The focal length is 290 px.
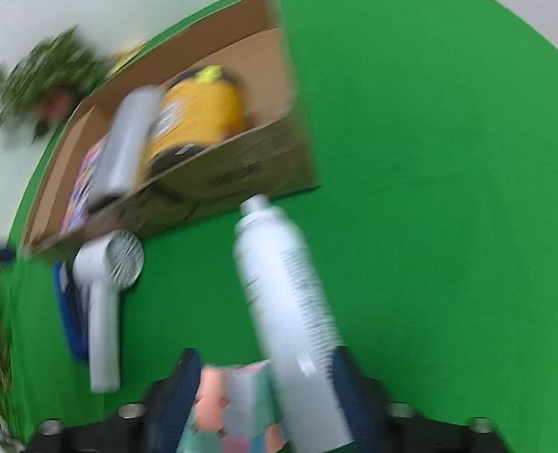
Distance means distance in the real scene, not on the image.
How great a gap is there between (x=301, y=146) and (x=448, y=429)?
0.591ft

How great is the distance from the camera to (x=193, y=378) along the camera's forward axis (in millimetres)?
86

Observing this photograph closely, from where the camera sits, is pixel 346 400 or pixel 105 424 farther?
pixel 346 400

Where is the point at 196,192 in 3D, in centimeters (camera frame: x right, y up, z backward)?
(-6.7, 2.9, -23.0)

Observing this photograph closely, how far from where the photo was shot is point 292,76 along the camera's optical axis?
0.321 m

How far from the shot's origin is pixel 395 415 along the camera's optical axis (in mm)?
65

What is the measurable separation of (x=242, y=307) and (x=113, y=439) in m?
0.168

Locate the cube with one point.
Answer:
(245,412)

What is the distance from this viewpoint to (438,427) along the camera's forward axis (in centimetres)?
6.0

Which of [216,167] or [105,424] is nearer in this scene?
[105,424]

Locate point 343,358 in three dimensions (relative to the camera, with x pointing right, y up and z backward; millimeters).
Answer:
(23, -46, -93)

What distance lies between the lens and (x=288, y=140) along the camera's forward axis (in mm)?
189

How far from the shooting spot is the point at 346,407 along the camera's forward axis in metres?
0.080

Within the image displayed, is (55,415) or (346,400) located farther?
(55,415)

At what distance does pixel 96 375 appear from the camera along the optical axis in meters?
0.215

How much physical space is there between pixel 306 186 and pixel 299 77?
0.168 m

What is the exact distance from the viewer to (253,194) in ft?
0.781

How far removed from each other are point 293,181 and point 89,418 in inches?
13.80
